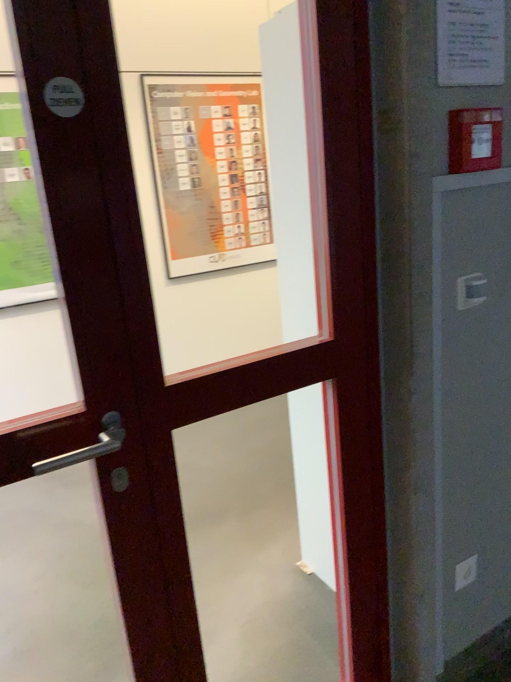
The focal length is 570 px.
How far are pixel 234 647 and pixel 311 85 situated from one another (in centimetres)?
168

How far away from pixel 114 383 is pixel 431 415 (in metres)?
0.78

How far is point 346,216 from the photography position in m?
1.22

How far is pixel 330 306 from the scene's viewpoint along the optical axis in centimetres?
124

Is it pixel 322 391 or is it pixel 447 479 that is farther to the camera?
pixel 447 479

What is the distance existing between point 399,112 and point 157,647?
3.99ft

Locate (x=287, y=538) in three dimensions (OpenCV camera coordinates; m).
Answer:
(0.14, 0.85, 2.37)

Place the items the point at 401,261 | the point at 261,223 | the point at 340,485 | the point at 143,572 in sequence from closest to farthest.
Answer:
the point at 143,572, the point at 401,261, the point at 340,485, the point at 261,223

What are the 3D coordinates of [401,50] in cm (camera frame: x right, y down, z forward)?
(30, -58, 116)

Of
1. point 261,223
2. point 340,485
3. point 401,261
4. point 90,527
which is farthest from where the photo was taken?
point 261,223

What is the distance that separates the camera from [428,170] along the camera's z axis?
1.24m

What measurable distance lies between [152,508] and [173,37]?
3.39 m

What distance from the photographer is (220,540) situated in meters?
2.40

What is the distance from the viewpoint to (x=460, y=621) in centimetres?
167

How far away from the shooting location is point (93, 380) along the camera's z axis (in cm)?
100

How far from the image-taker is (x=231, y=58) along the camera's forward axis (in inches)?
150

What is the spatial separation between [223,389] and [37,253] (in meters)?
2.73

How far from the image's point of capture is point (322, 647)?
5.94ft

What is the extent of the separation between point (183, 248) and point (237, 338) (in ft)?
2.79

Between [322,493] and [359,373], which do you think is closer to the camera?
[359,373]

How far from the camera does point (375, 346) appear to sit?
4.43 ft

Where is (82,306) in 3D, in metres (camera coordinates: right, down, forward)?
(-0.29, -0.05, 0.97)

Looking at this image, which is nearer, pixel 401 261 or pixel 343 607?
pixel 401 261
